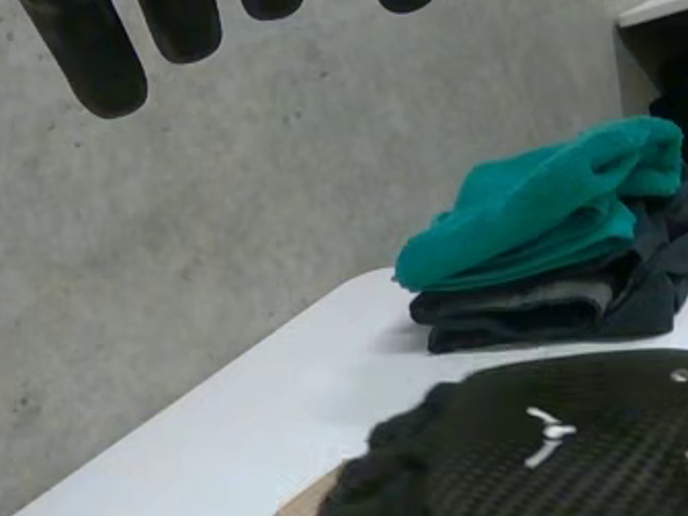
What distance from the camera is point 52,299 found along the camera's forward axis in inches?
28.88

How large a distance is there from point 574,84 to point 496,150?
13.00 inches

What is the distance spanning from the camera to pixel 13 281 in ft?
2.328

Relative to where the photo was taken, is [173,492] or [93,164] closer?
[173,492]

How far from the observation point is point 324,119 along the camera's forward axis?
3.294 ft

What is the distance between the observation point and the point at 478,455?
0.824 ft

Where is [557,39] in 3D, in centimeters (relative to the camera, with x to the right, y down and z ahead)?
(39.8, -40.7, 146.6)

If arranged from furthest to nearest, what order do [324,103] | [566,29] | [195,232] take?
[566,29] > [324,103] > [195,232]

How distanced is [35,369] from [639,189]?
1.740 ft

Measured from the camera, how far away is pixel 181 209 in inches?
33.07

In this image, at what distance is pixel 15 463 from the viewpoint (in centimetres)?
69.9

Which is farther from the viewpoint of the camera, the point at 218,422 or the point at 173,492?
the point at 218,422

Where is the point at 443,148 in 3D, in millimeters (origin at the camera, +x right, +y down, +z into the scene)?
(147, -162, 1180)

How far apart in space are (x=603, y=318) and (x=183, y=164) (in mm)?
468

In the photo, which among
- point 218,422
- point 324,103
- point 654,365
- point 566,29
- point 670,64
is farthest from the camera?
point 670,64

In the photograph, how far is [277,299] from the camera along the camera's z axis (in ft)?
3.034

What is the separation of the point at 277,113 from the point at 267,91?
0.028m

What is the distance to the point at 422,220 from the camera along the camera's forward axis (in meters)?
1.130

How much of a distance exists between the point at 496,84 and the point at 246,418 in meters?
0.806

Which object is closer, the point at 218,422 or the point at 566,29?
the point at 218,422

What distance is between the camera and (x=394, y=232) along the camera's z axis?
108.3 centimetres

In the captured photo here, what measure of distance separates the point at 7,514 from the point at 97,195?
289 millimetres

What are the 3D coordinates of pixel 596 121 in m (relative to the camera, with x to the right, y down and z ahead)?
(0.505, -0.272, 1.568)
